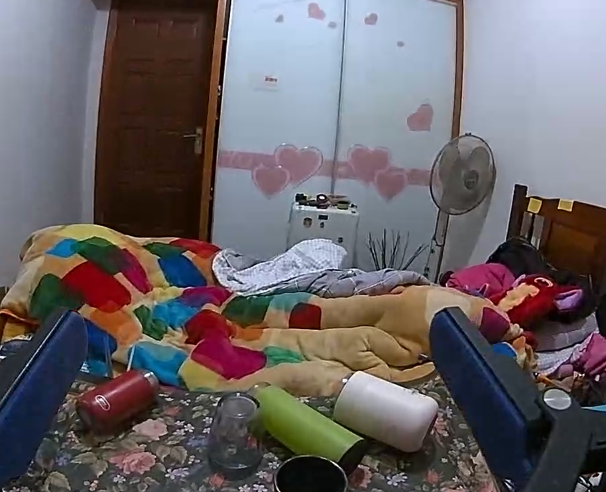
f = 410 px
How far off is the standing fan at pixel [462, 168] from the red bottle at pixel [117, 399]?
Answer:
1.92 m or so.
Distance of the patchwork quilt at pixel [151, 299] from the lens?
Answer:
Close to 1.06 m.
What's the depth to point [572, 139]?
Answer:
The camera is 1.42 m from point [572, 139].
Of point [356, 282] and the wardrobe at pixel [338, 98], which one is farther from the camera?
Answer:
the wardrobe at pixel [338, 98]
Compute the depth of point [385, 197] in camera coordinates.
Answer:
2.50 m, roughly.
